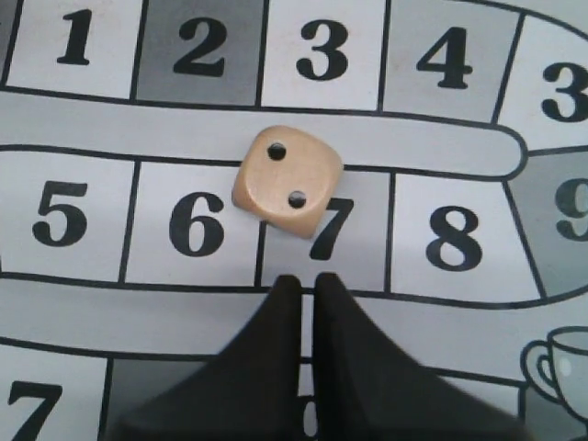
Q: What's the depth to the board at (229, 115)? (in centimeters)
A: Somewhere near 16.7 cm.
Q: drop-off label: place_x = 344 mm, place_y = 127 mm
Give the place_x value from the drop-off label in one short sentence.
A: The place_x value is 344 mm.
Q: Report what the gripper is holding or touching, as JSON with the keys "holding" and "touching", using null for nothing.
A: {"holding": null, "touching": null}
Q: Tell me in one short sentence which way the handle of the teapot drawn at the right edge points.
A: The drawing at the right edge looks like a cup rather than a teapot, and its handle points left.
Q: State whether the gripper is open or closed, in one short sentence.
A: The gripper is closed, with its two dark fingers nearly together.
